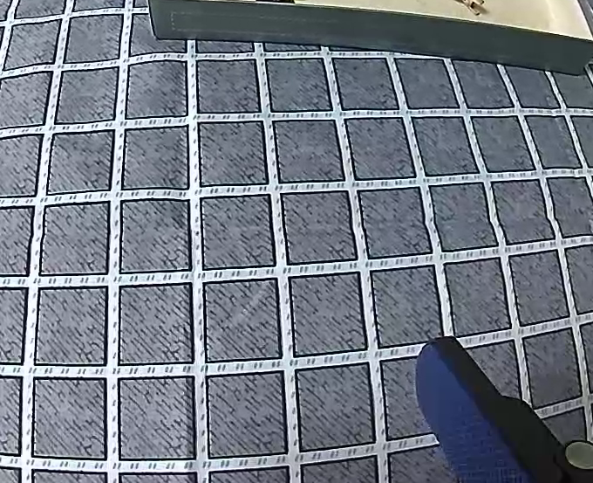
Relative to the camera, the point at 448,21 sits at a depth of 11.2 in.
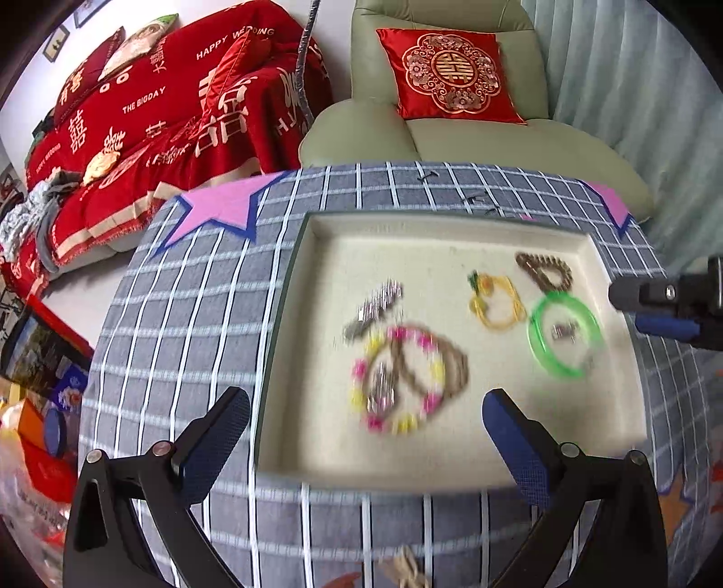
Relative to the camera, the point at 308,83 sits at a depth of 31.2 in.
